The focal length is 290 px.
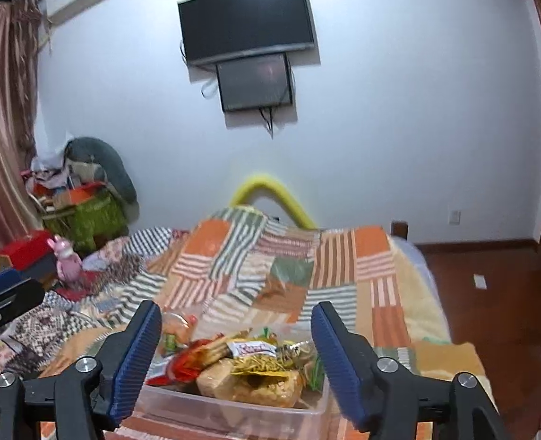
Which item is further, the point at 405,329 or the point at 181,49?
the point at 181,49

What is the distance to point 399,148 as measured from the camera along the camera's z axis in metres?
1.536

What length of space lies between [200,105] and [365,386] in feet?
5.686

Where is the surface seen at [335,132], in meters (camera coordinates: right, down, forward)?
(0.367, -0.484, 1.556)

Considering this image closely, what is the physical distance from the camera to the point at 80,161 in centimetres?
161.1

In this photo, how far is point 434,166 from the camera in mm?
1536

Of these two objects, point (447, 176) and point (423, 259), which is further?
point (447, 176)

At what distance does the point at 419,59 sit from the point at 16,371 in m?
2.244

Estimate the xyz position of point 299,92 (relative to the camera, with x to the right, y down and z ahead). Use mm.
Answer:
(174, -695, 1499)

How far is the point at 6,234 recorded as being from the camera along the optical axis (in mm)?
1267

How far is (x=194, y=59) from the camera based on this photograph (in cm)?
141.9

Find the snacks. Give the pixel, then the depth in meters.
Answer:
(243, 367), 0.301 meters

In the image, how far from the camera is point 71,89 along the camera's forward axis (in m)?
1.605

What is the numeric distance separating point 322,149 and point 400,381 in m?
1.619

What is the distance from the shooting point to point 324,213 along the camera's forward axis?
1742mm

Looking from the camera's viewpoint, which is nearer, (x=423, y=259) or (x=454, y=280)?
(x=423, y=259)

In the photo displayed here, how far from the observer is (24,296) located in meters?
0.120

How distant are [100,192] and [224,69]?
1076 millimetres
